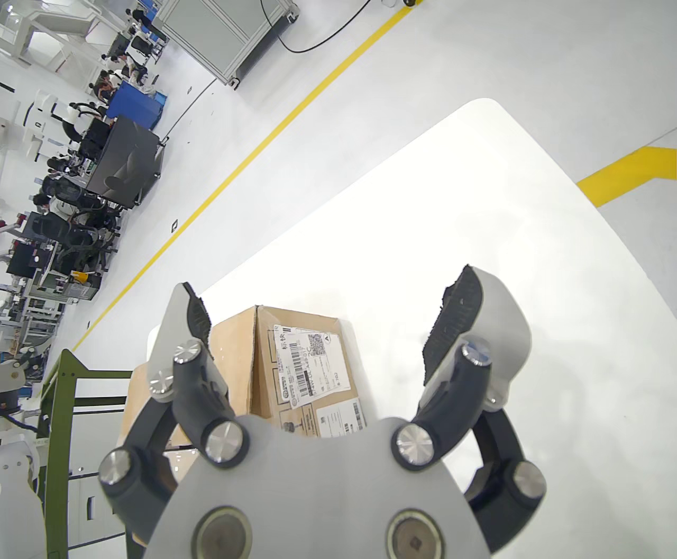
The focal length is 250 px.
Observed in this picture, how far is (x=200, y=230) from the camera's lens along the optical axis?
7.255 ft

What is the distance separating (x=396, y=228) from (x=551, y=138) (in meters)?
0.861

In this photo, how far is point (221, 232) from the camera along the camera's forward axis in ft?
6.431

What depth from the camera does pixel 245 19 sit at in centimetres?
213.6

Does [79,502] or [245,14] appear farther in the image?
[245,14]

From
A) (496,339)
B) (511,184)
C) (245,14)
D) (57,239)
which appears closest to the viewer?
(496,339)

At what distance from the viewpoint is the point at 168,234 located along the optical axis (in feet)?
8.651

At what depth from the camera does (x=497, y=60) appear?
953 millimetres

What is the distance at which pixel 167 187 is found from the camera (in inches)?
121.12

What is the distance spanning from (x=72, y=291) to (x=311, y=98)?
4226 millimetres

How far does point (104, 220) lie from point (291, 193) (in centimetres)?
375.5

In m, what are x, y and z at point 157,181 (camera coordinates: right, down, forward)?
(-2.365, -1.233, 3.410)

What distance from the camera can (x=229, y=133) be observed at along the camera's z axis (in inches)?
92.93

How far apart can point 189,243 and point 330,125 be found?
1618mm

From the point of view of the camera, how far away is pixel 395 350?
1.082 ft

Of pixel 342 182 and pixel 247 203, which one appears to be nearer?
pixel 342 182

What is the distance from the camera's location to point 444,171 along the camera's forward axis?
0.341 metres

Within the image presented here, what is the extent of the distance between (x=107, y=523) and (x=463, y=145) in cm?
228.5

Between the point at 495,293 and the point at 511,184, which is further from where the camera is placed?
the point at 511,184

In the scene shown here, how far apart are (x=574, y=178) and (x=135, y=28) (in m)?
6.499

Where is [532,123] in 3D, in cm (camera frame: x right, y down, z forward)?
(72.0, -52.2, 82.7)

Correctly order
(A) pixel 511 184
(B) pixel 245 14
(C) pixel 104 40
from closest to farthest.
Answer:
(A) pixel 511 184
(B) pixel 245 14
(C) pixel 104 40

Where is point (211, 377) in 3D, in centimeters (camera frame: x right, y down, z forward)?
(-3.7, 3.4, 7.9)
